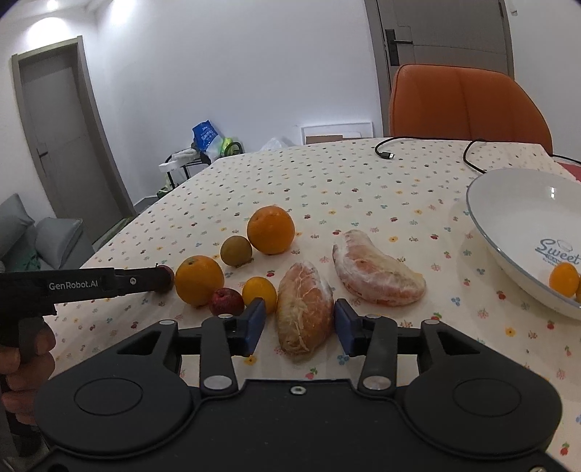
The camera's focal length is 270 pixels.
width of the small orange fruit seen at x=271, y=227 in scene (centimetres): 4.0
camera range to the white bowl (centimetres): 19.2
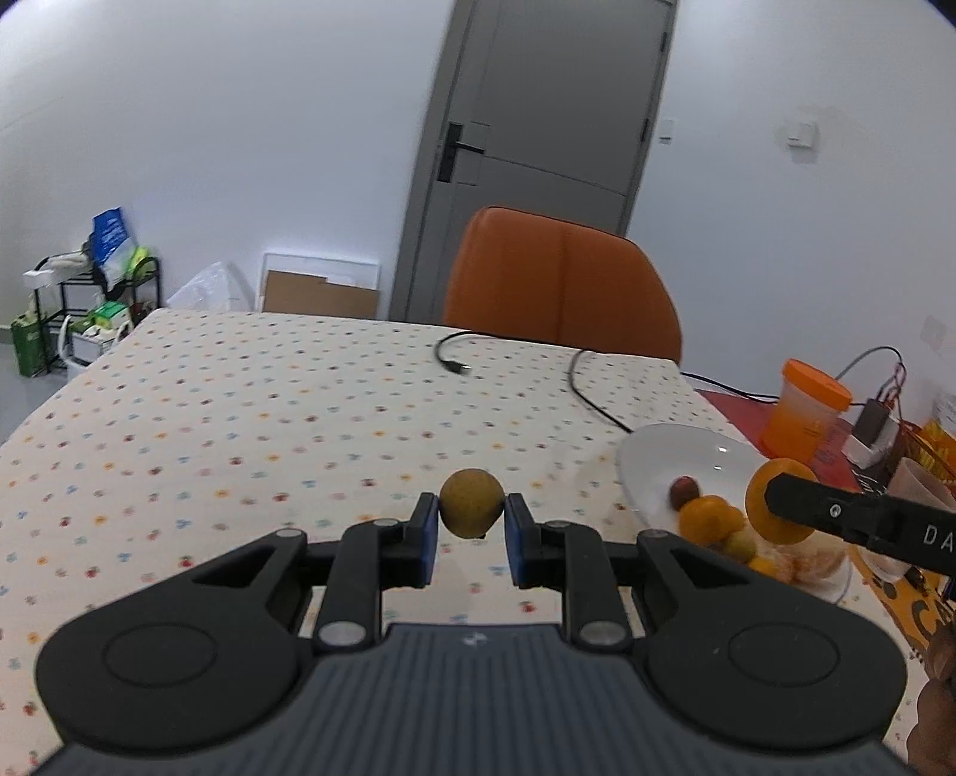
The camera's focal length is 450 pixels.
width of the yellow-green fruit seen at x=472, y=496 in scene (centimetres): 2.1
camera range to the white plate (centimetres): 32.2
